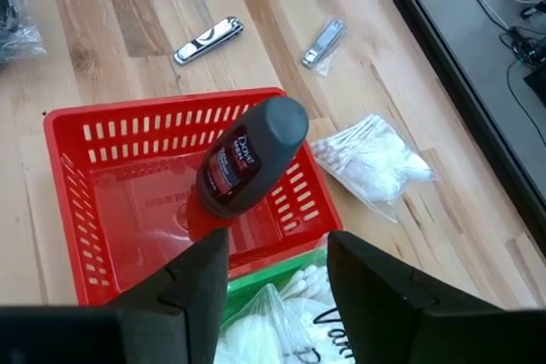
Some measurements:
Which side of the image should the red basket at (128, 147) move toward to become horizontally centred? right
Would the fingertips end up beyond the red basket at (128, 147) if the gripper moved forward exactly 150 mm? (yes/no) yes
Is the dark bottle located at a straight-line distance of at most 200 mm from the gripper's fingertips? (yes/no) yes
